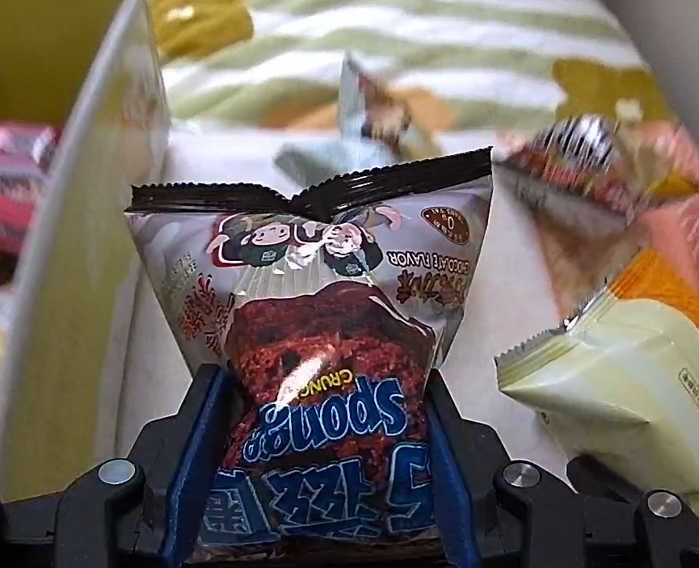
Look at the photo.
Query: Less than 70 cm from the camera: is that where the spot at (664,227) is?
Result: Yes
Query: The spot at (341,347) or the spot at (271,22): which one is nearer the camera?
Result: The spot at (341,347)
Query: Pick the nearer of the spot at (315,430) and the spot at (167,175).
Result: The spot at (315,430)
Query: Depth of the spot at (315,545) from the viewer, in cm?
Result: 10 cm
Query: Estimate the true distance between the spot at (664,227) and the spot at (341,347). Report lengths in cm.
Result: 34 cm
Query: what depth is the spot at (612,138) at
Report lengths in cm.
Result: 28 cm
